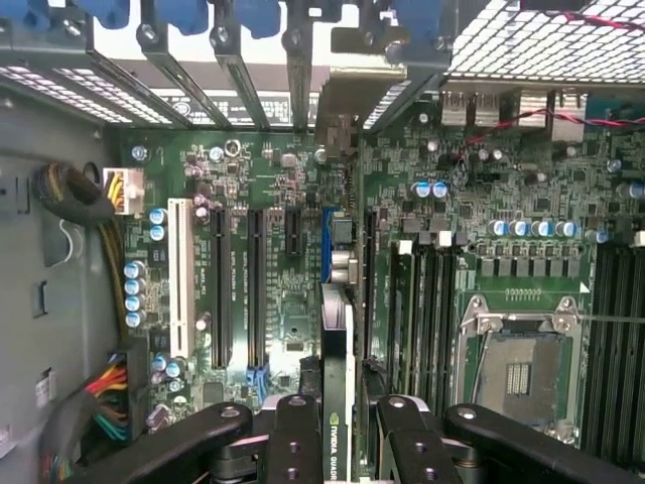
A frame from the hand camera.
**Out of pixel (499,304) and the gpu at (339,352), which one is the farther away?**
pixel (499,304)

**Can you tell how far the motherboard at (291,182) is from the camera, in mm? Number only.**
222

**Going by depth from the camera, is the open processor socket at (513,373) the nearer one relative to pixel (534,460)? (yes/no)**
no

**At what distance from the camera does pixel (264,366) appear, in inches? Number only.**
8.9

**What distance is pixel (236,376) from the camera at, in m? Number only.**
0.230

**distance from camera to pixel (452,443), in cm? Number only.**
9.4

